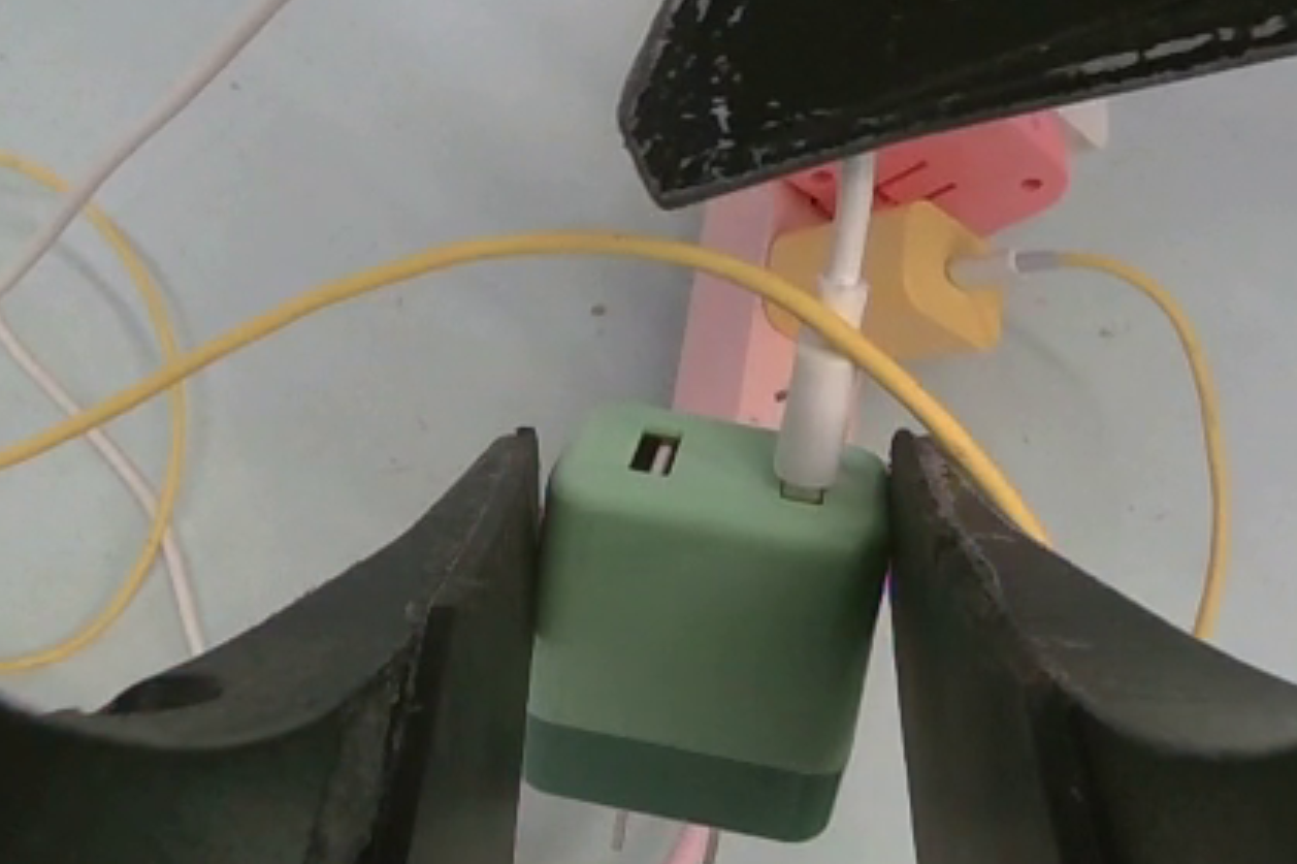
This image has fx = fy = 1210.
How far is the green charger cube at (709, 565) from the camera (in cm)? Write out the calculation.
Physical span ≈ 4.7 cm
Edges: (660, 814), (738, 425)
Span in the image = √((738 - 660)² + (814 - 425)²) = 397 px
Depth = focal length · physical span / span in the image = 1210 · 4.7 / 397 = 14.3 cm
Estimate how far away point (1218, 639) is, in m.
0.314
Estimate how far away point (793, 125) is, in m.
0.122
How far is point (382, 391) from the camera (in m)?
0.339
